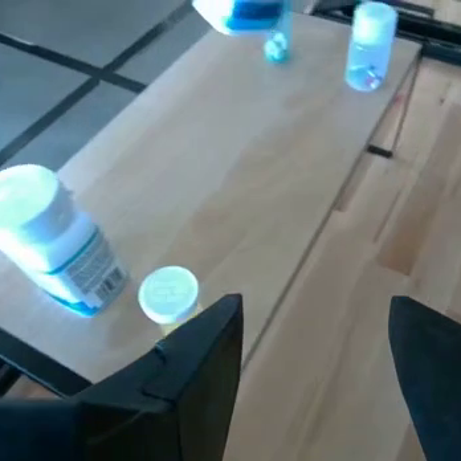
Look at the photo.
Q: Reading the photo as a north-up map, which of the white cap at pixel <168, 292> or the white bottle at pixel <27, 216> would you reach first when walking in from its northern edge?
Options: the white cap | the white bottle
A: the white bottle
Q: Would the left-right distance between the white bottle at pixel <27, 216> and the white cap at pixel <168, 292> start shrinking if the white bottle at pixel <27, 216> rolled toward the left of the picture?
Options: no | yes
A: no
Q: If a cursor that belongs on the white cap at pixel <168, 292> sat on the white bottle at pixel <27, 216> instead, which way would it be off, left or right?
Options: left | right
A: left
